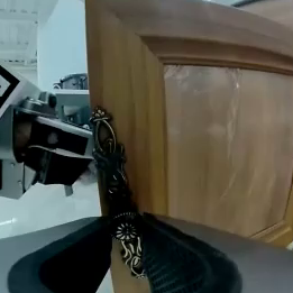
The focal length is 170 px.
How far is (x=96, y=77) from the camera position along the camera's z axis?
10.1cm

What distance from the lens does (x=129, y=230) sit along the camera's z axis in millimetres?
107

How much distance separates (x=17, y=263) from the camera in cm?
4.9

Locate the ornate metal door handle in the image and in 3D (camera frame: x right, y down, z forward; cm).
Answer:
(108,157), at (-2.4, 0.7, 10.6)

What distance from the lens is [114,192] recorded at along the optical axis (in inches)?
4.24

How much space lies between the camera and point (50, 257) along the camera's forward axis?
57mm

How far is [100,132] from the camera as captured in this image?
105 mm

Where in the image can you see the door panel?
(231,129)
